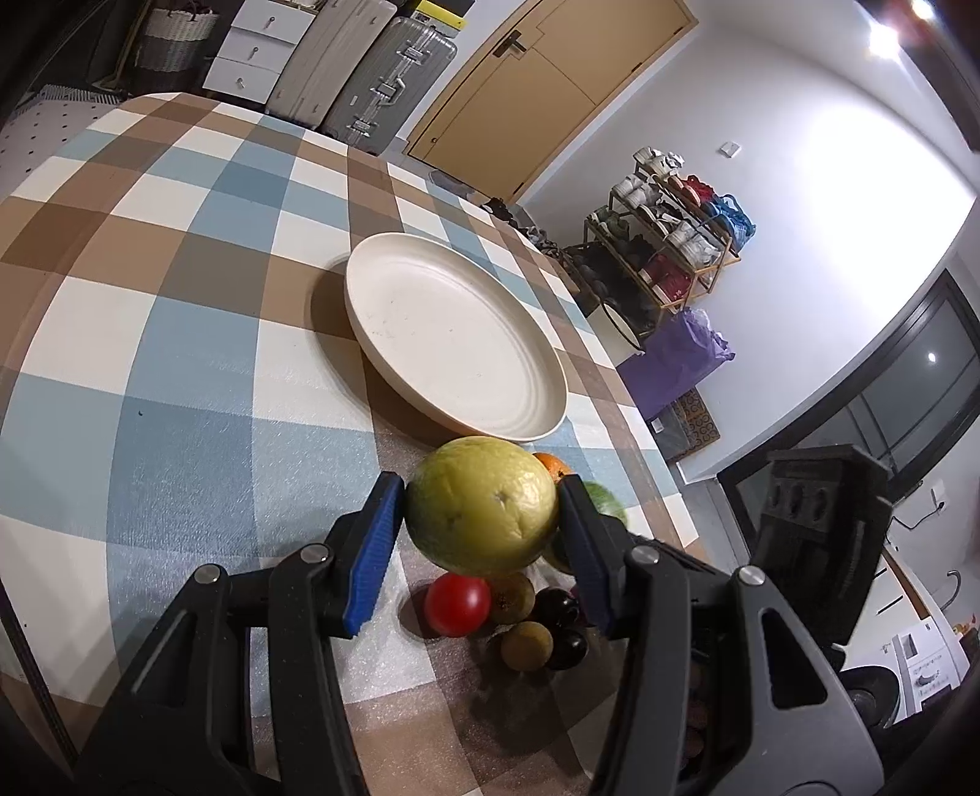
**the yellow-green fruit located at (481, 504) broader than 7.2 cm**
No.

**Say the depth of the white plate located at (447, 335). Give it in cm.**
30.1

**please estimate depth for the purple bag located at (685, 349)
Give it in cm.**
137.5

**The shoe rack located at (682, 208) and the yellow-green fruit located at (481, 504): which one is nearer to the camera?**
yellow-green fruit

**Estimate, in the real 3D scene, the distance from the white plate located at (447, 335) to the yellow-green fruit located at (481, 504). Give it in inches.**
8.5

